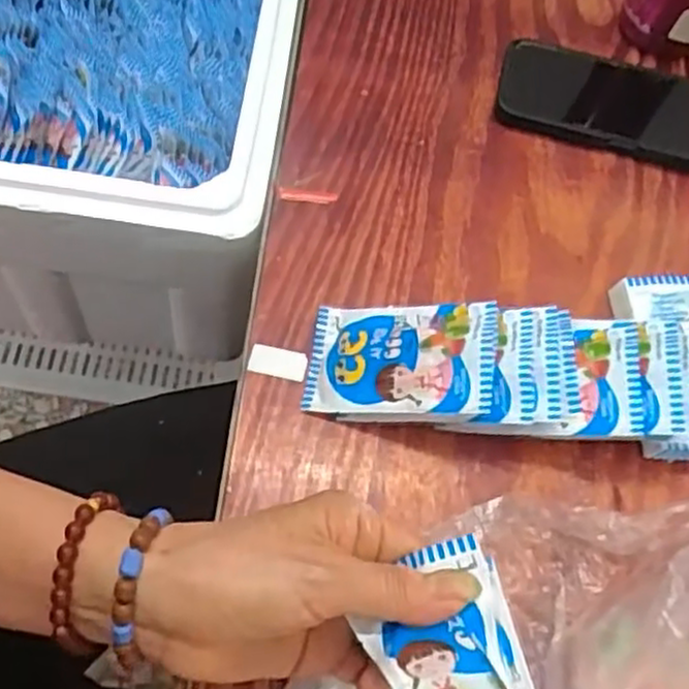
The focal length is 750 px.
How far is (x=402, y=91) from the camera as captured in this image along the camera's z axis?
1.744 ft

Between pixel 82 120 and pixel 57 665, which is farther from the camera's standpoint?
pixel 82 120

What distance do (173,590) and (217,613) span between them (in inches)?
0.72

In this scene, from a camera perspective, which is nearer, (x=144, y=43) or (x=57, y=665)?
(x=57, y=665)

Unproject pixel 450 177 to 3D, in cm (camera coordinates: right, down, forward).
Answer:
(7.0, -11.4, 49.9)

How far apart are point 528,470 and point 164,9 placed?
523mm

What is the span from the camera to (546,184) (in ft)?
1.672

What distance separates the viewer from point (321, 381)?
42.3cm

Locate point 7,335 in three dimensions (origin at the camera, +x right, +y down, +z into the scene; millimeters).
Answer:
(-488, -16, 1050)

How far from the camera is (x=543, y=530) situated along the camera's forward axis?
1.323 ft

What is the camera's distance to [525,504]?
0.408m

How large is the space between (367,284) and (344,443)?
10.2 cm

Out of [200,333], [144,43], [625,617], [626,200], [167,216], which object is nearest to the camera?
[625,617]

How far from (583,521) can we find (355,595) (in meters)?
0.149

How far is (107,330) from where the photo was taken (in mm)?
588

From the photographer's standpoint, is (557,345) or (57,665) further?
(57,665)

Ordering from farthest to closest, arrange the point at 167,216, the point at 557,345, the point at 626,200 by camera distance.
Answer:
the point at 626,200 → the point at 167,216 → the point at 557,345

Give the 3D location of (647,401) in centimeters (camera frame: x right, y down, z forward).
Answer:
(15.2, 2.6, 40.1)

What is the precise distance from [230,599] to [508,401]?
0.590ft

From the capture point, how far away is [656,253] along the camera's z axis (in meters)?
0.498

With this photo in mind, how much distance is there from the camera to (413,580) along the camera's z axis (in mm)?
305

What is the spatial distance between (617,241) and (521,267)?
7.3 centimetres

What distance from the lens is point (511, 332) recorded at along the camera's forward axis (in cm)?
40.9
